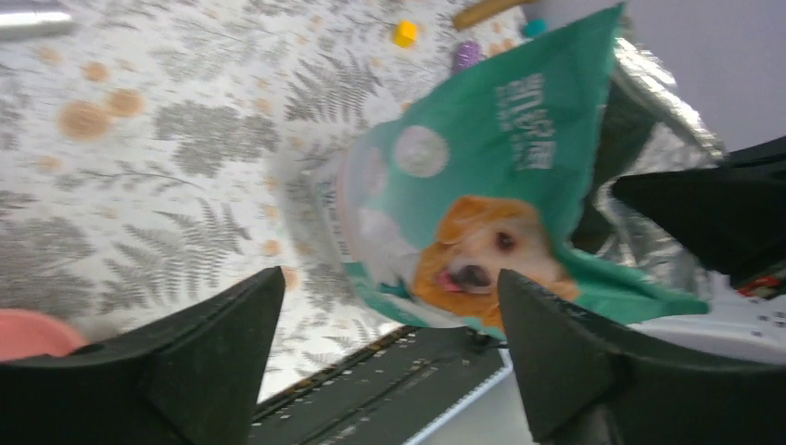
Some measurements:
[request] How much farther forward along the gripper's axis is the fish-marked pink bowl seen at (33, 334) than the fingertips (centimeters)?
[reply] Around 6.0 centimeters to go.
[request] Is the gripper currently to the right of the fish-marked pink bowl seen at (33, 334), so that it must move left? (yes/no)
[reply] yes
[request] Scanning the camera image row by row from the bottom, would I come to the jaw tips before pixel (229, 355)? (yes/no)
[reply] No.
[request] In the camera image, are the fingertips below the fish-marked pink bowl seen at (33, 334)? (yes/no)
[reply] No.
